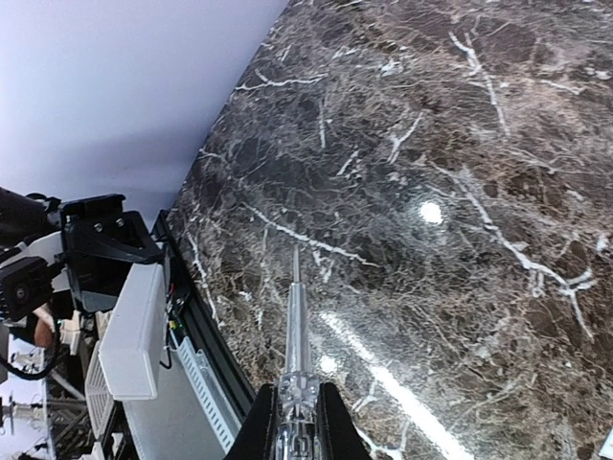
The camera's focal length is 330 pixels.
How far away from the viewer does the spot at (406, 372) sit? Close to 11 inches.
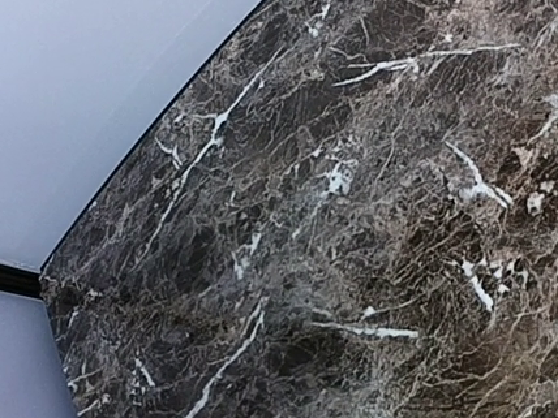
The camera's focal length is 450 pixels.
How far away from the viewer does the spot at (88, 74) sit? Close to 18 inches.
